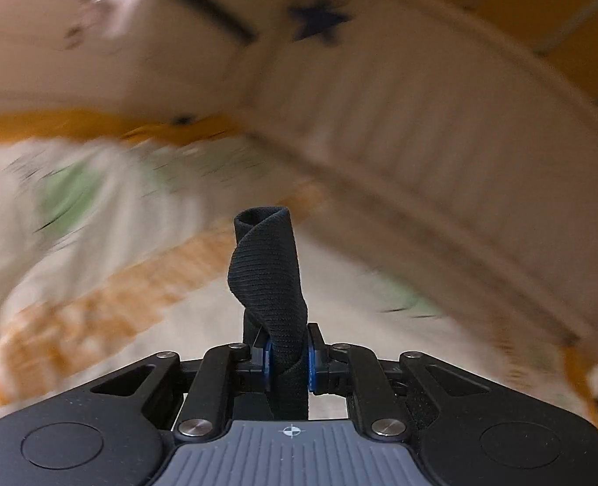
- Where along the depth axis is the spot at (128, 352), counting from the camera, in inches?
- About 12.1 inches
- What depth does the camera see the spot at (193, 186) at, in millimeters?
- About 690 millimeters
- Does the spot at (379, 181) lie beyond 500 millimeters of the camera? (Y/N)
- Y
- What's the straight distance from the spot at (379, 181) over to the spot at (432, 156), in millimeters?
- About 232 millimeters
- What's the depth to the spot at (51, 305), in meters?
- About 0.277 meters
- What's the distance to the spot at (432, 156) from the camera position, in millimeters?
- About 1124 millimeters
